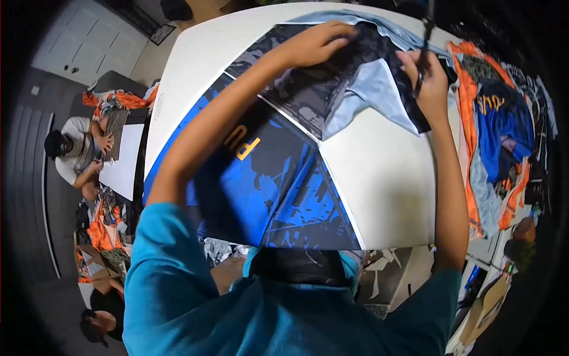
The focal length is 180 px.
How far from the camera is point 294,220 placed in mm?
299

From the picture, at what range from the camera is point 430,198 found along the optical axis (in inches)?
10.20

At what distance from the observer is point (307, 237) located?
0.295 meters

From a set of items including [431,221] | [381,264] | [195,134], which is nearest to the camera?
[195,134]

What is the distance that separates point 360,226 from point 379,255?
0.891 meters

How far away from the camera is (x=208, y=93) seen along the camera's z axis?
0.333 metres

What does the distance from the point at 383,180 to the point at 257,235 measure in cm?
23.7

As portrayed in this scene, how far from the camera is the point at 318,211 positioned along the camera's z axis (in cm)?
29.4

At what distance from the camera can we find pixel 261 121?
31.6 centimetres

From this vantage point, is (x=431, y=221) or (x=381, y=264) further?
(x=381, y=264)

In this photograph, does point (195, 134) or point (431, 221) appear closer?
point (195, 134)

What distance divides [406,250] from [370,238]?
96.4 centimetres

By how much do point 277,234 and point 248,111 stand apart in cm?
22.9

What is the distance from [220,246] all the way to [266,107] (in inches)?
37.27

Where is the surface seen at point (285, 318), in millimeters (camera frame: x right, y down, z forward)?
(2, 181, 192)

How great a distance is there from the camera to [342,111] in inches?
11.30

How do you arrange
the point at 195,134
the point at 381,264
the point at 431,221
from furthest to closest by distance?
the point at 381,264 → the point at 431,221 → the point at 195,134

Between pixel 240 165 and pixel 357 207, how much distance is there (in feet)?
0.708

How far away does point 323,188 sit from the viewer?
0.969 feet

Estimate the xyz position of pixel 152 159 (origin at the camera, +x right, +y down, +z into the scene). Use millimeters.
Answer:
(-315, -52, 349)

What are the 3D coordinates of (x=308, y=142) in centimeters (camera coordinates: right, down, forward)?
(4.0, -6.7, 30.2)

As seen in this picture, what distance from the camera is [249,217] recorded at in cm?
30.8
